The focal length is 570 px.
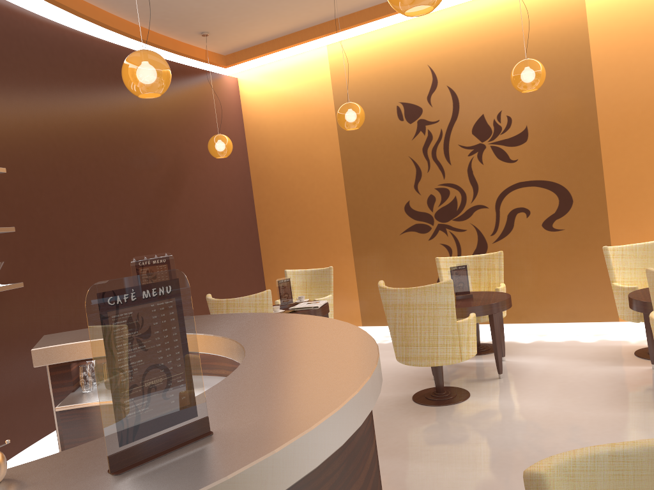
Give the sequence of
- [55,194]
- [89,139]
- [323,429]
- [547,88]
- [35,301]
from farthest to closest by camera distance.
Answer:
[547,88]
[89,139]
[55,194]
[35,301]
[323,429]

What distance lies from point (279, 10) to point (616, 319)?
504 cm

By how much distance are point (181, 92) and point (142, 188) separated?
5.03 feet

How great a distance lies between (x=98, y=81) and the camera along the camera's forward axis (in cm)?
592

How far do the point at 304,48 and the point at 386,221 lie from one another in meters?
2.54

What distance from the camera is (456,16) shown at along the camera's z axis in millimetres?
6608

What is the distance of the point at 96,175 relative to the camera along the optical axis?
574 cm

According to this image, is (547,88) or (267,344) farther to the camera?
(547,88)

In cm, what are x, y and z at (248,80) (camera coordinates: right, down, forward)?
(-113, -237, 815)

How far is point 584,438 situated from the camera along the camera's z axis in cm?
360

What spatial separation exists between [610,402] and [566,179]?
2.85 m

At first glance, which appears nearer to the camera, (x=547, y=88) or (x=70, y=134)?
(x=70, y=134)

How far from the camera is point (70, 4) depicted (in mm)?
5300

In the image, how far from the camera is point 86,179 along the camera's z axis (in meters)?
5.60

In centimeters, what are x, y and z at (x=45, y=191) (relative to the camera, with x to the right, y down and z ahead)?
(-251, -48, 504)

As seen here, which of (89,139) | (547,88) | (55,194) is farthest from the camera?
(547,88)

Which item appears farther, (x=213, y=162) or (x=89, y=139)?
(x=213, y=162)

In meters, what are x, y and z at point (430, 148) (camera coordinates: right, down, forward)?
(1.27, -1.17, 6.92)

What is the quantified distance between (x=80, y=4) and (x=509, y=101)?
4.59m

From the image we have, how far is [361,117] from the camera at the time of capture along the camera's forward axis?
5.88m

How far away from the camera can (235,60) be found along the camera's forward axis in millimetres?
7696

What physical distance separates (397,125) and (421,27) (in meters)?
1.19

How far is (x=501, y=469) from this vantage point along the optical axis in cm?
333
